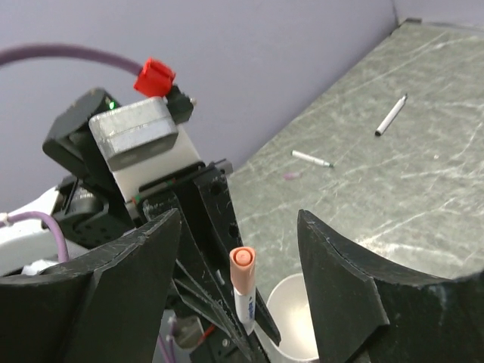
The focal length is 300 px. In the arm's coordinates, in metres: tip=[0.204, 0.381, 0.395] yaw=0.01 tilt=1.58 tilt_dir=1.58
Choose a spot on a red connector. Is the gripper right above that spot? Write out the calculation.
Red connector: at (155, 79)
Where the gripper would land: (387, 352)
Offset right in the image ~ -0.027 m
Offset up in the image ~ 0.075 m
Image right, in the arm's axes = (cos(yaw), sin(yaw)) = (cos(0.01), sin(0.01)) = (1.000, 0.010)
Image up, in the arm's axes = (-sin(yaw), cos(yaw)) = (-0.010, 1.000)
Move = offset right * image right + offset up * image up = -0.027 * (1.000, 0.010) + 0.075 * (-0.010, 1.000) = (-0.028, 0.075) m
New position = tip + move = (0.204, 0.381) + (-0.028, 0.075) = (0.176, 0.456) m
Distance to move = sqrt((-0.028)**2 + 0.075**2) = 0.080 m
Lined up (within 0.02 m)? 0.080 >= 0.02, so no
